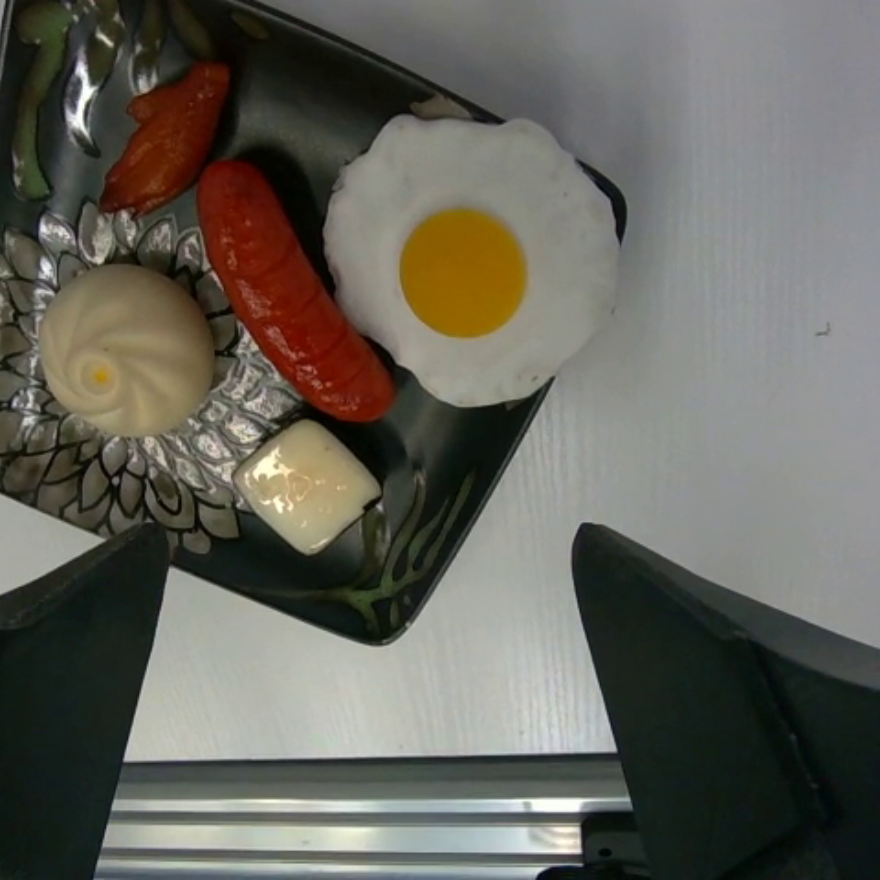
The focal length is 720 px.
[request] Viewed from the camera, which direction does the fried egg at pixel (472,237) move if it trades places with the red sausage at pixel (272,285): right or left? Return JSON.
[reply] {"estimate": "left"}
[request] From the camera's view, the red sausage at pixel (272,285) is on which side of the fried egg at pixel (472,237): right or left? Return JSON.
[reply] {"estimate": "left"}
